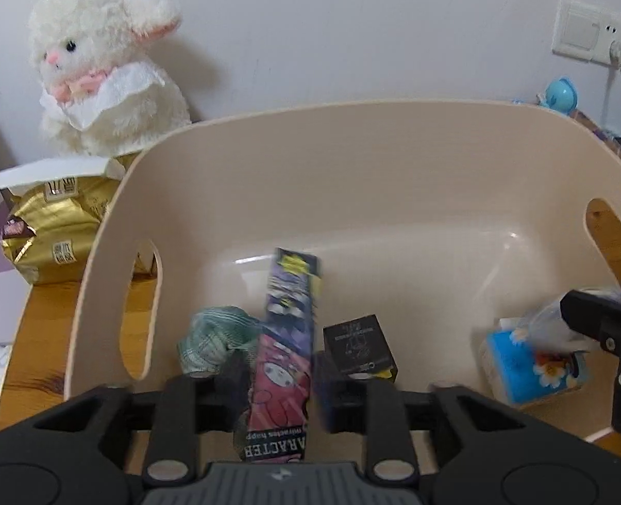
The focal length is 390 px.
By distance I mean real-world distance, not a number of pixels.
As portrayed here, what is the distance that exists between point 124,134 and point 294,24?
22.6 centimetres

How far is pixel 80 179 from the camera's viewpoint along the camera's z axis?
0.871ft

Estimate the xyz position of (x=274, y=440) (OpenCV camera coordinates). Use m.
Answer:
(-0.012, 0.064, 0.120)

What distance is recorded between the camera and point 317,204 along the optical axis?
0.269 meters

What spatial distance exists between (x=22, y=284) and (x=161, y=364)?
1.376ft

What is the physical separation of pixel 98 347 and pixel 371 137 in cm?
19.5

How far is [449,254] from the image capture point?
0.944ft

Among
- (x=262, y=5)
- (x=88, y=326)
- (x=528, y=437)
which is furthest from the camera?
(x=262, y=5)

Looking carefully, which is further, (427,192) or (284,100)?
(284,100)

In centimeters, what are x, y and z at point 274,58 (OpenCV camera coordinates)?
(-3.8, -22.8, 40.8)

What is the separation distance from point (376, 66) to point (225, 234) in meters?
0.305

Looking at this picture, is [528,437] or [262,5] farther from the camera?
[262,5]

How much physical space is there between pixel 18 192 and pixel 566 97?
0.628 metres

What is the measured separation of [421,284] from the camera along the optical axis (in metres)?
0.272

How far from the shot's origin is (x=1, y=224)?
38.9 cm

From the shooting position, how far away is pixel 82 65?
26.8 cm

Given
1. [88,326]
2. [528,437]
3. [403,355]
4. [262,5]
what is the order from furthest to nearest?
[262,5] → [403,355] → [88,326] → [528,437]

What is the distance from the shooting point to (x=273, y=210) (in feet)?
0.876

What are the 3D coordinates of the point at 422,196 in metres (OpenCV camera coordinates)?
(0.083, -0.042, 0.273)

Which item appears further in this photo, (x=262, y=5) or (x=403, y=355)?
(x=262, y=5)

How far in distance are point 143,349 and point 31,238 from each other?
142 mm

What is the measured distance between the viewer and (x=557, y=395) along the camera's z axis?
0.177 metres

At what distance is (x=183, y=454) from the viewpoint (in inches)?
2.45
